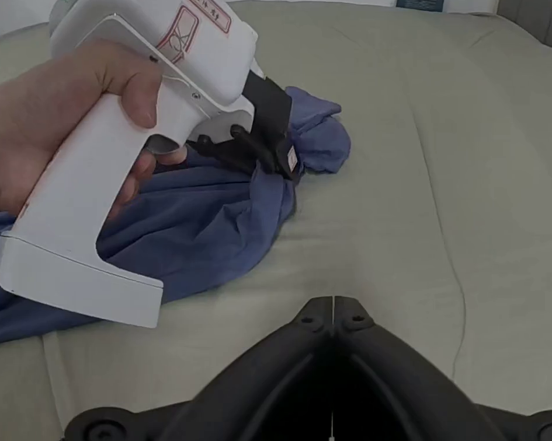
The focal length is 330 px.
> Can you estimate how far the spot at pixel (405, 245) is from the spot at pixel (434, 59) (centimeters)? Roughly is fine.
43 centimeters
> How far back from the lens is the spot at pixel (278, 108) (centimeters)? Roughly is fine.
25 centimeters
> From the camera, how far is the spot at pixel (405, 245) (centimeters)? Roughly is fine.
27 centimeters
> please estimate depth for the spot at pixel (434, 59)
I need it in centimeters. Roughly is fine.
50 centimeters
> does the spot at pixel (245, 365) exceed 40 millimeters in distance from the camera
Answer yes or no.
yes
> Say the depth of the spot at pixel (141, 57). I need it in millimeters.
148 millimeters
